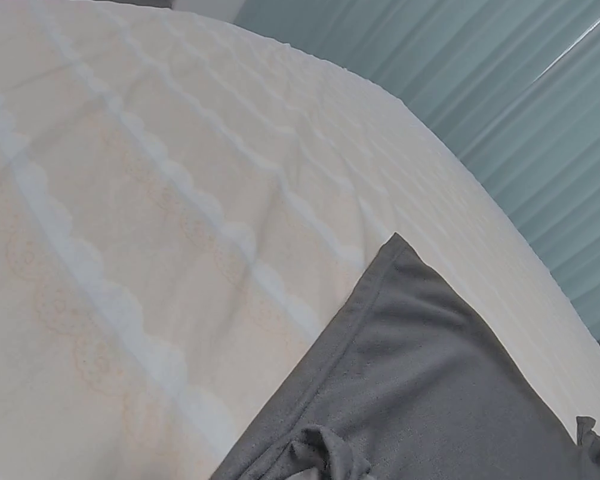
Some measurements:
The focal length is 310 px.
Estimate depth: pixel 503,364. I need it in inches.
9.2 in, roughly.
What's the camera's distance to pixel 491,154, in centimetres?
136.1 cm or so.
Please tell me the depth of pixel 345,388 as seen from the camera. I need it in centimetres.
14.1 cm, roughly.
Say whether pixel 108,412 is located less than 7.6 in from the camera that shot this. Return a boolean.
True
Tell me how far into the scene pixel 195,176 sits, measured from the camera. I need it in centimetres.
It's about 19.6 cm away.
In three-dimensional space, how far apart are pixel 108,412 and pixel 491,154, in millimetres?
Around 1679 mm.
